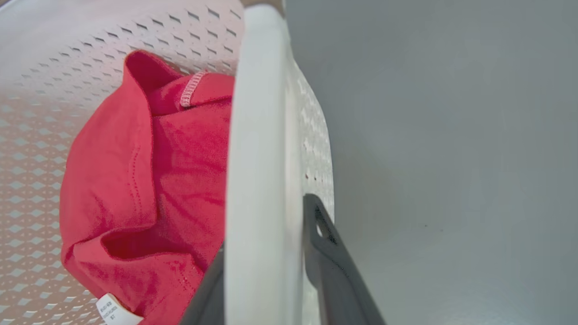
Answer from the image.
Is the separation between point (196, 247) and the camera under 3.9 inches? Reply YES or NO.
NO.
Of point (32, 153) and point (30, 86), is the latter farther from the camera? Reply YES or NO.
NO.
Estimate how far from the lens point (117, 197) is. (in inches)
6.1
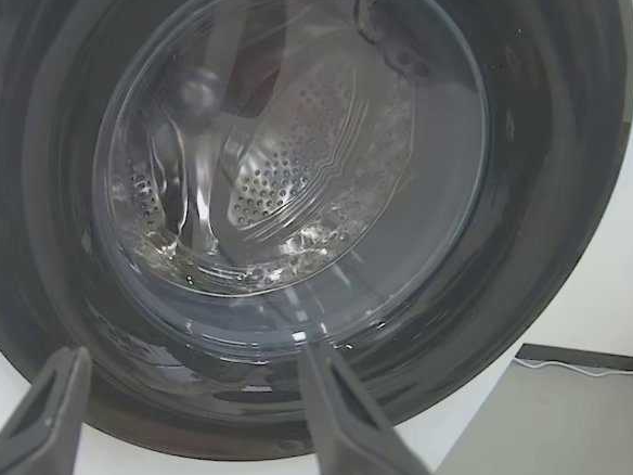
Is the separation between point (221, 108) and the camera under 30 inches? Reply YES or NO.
YES.
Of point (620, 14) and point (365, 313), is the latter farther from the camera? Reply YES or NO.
YES.
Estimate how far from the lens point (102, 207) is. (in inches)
14.1
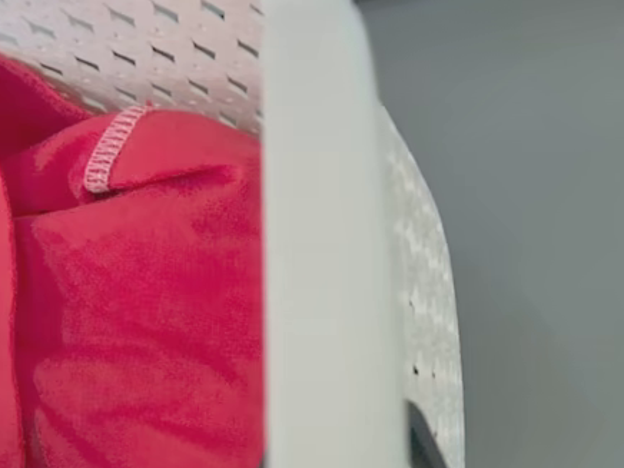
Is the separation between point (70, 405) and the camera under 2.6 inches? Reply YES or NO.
NO.
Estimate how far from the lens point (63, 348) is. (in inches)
6.3
